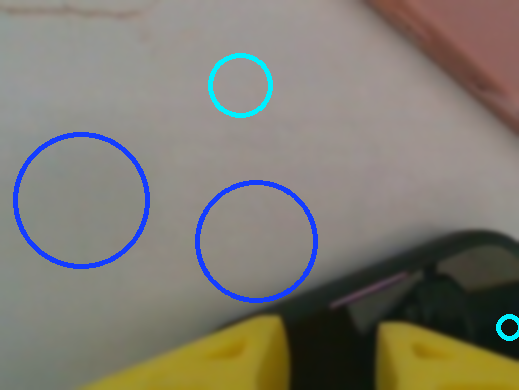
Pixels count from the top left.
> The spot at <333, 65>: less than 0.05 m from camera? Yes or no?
no
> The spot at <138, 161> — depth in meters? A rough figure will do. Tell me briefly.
Estimated at 0.10 m.
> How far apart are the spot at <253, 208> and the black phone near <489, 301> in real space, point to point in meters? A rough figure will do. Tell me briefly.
About 0.05 m, straight-line.
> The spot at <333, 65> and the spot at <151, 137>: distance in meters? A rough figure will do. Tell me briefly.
~0.04 m
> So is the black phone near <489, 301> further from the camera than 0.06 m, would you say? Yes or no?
yes
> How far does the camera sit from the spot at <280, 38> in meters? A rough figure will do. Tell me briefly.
Somewhere near 0.11 m.
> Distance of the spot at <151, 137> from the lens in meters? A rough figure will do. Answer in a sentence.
That's 0.10 m.
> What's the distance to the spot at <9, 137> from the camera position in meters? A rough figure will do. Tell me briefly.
0.09 m.
